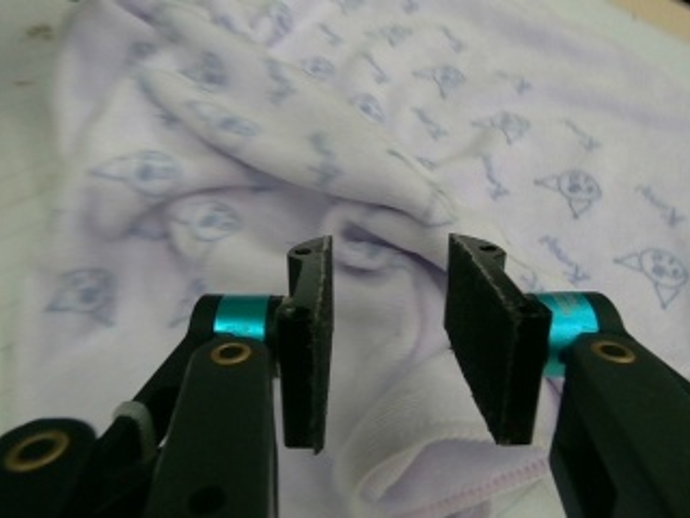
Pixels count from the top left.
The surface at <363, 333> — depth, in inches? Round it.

7 in

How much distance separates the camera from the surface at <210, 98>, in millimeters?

193 mm

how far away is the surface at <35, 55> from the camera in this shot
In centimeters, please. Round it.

30 cm

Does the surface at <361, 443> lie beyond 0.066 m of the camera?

yes

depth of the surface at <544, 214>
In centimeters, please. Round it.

22 cm

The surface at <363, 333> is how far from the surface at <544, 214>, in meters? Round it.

0.11 m

